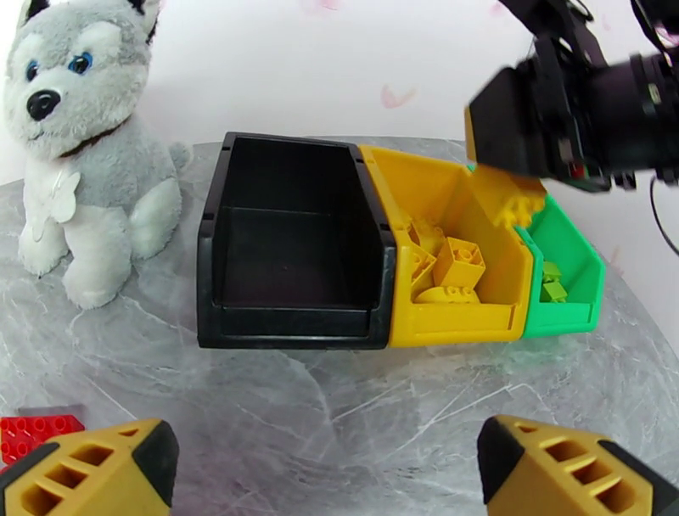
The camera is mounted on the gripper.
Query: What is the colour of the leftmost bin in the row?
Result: The leftmost bin is black.
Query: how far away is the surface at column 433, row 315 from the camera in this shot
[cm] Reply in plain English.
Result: Depth: 23.0 cm.
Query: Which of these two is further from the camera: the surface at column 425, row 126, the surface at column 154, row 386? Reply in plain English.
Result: The surface at column 425, row 126 is the farther one.
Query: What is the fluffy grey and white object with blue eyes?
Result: A plush toy dog.
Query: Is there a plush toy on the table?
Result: Yes, there is.
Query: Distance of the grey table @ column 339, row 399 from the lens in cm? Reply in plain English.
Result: It's about 22.2 cm away.
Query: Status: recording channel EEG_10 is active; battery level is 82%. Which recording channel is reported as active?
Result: EEG_10
